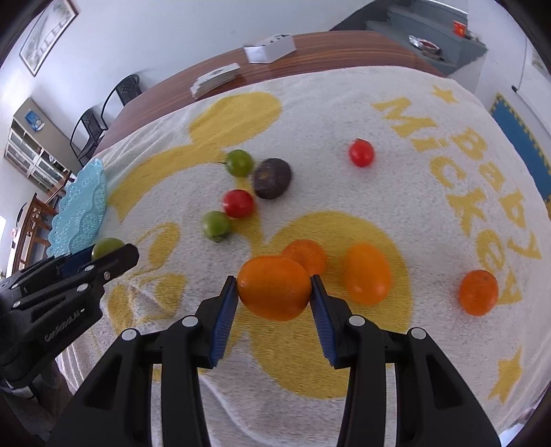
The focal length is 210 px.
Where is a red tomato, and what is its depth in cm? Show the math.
Pixel: (238, 204)
Endpoints: (222, 206), (253, 200)
Apparent size = sqrt((253 - 222)^2 + (206 - 200)^2) = 32 px
True size ≈ 2.9 cm
Distance from the camera = focal length * true size / apparent size = 210 * 2.9 / 32 = 19.0 cm
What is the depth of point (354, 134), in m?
0.214
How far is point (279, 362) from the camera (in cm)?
13.7
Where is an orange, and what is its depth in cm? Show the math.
Pixel: (274, 286)
Endpoints: (237, 278), (309, 296)
Apparent size = sqrt((309 - 237)^2 + (296 - 278)^2) = 74 px
True size ≈ 3.8 cm
Distance from the camera = focal length * true size / apparent size = 210 * 3.8 / 74 = 10.8 cm
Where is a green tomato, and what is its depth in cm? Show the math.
Pixel: (240, 163)
Endpoints: (225, 162), (253, 162)
Apparent size = 253 - 225 = 28 px
True size ≈ 2.9 cm
Distance from the camera = focal length * true size / apparent size = 210 * 2.9 / 28 = 21.8 cm
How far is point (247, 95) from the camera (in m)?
0.305
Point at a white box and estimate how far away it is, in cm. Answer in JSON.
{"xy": [272, 48], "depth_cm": 34.9}
